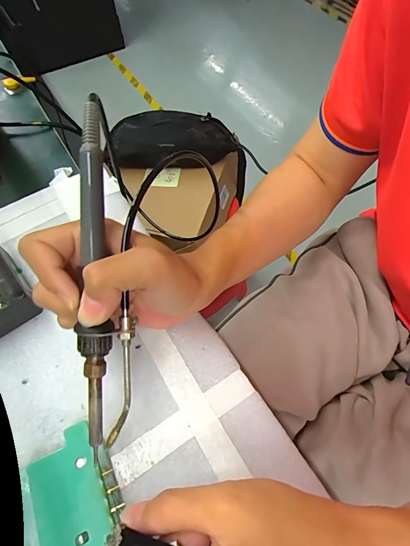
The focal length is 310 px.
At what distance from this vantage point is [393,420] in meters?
0.326

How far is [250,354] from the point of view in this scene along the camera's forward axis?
1.103 feet

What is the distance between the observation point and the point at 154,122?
65.7cm

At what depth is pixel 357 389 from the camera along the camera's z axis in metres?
0.356

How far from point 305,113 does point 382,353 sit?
77.87 inches

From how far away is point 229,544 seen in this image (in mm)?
141

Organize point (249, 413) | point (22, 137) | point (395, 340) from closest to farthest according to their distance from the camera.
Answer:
point (249, 413) < point (395, 340) < point (22, 137)

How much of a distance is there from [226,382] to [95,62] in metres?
1.945

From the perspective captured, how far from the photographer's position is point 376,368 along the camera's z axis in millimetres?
344

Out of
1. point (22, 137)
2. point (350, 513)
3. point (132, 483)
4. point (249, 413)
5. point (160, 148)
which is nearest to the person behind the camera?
point (350, 513)

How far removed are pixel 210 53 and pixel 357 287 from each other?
6.385 ft

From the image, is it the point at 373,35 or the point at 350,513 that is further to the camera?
the point at 373,35

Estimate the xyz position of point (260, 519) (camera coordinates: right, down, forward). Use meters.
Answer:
(0.025, 0.112, 0.143)

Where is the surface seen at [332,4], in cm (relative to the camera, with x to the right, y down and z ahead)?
(81.7, -171.7, 201.3)

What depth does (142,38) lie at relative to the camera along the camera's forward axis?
1712 mm

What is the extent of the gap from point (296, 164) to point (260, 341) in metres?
0.202

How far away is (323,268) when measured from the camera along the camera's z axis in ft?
1.252

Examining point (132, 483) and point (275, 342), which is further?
point (275, 342)

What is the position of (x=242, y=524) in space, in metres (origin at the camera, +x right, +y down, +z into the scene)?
(0.017, 0.114, 0.143)

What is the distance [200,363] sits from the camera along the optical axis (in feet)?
0.785

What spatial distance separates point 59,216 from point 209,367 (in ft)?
0.660

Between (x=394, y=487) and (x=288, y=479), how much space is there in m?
0.184

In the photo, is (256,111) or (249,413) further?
(256,111)
